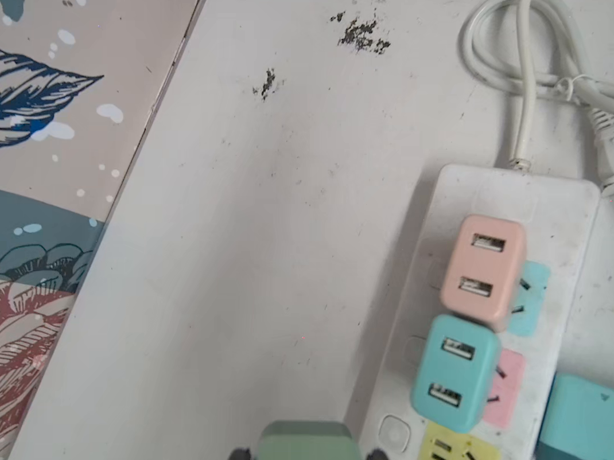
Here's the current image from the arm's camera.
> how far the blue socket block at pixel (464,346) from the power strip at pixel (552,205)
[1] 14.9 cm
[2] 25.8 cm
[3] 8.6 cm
[3] 8.6 cm
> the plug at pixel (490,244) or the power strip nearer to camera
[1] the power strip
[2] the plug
[2] the plug
